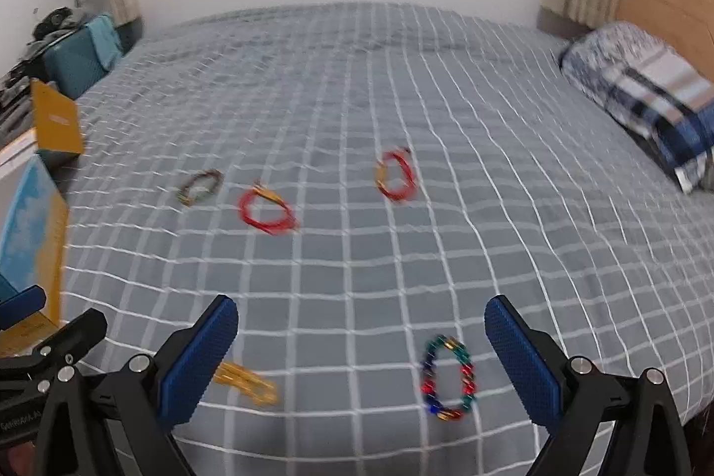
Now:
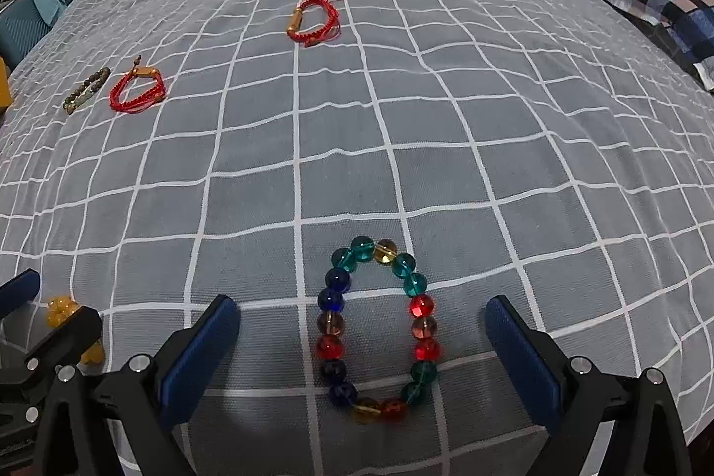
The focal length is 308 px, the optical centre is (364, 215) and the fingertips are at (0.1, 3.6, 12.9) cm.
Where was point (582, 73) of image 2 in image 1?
[573, 220]
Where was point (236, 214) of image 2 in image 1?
[371, 321]
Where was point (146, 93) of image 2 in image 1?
[280, 220]
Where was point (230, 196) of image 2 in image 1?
[366, 310]
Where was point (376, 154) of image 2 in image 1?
[445, 291]
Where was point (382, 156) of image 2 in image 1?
[448, 292]
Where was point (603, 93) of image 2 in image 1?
[586, 233]
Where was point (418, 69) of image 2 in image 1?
[466, 227]
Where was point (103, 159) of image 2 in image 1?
[253, 267]
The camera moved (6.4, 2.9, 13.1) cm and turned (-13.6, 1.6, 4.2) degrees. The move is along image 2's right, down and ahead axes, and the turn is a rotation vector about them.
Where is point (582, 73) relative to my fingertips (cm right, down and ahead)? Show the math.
Same point in image 1: (573, 220)
Lens distortion: too large to triangulate
Depth by eye: about 20.0 cm
Right of the camera: about 19.3 cm
Down from the camera: about -12.6 cm
From the fingertips = (right, down, depth) - fingertips = (19.3, -12.6, 20.0) - (0.1, 3.6, 12.9) = (19.2, -16.2, 7.1) cm
If I closed now, would that point be between the fingertips? no
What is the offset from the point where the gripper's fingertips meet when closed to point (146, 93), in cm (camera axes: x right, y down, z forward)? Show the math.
Same point in image 1: (280, 220)
Lens distortion: too large to triangulate
Depth by eye: about 17.2 cm
Right of the camera: about -16.2 cm
Down from the camera: about -9.0 cm
From the fingertips = (right, down, depth) - fingertips = (-16.2, -9.0, 17.2) - (0.1, 3.6, 12.9) = (-16.3, -12.6, 4.3) cm
If I closed now, would that point be between the fingertips? no
